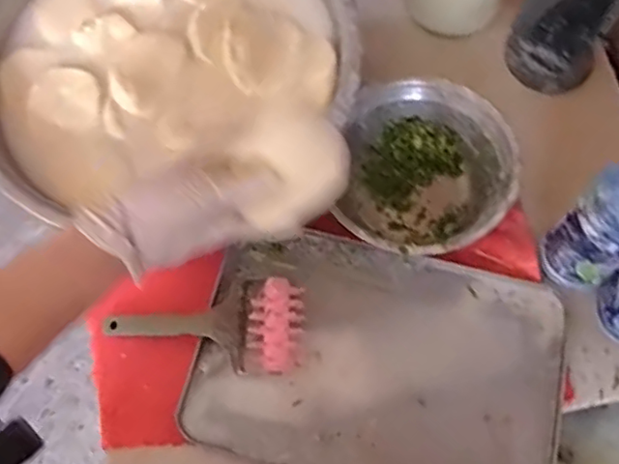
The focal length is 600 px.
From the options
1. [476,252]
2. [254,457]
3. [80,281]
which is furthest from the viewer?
[476,252]

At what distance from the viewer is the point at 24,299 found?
38.5cm

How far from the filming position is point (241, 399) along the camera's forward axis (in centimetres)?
56.9

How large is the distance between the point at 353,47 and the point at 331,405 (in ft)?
1.113

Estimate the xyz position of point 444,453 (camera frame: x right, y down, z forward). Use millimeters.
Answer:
(124, 207, 547)

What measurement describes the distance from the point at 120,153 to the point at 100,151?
21 millimetres

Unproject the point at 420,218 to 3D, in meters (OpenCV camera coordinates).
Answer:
(0.115, -0.011, 0.640)

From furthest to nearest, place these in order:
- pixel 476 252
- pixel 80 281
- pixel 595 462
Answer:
pixel 595 462
pixel 476 252
pixel 80 281

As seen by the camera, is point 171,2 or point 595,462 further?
point 595,462

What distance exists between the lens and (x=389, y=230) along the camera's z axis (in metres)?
0.634

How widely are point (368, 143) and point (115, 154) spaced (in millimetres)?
265

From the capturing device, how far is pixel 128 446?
56.3 cm

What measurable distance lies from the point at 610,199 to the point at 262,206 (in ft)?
0.902

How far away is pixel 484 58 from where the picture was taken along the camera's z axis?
73.7 cm

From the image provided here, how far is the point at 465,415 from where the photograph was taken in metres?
0.565

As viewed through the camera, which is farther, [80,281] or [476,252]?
[476,252]

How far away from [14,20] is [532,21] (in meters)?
0.544

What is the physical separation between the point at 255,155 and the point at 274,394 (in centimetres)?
24.4

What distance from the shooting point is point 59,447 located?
1.326m

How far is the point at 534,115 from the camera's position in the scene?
2.367 feet

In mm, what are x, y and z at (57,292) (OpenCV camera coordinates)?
(-168, 41, 394)

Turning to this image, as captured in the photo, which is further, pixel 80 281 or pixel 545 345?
pixel 545 345

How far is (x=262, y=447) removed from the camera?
0.553m
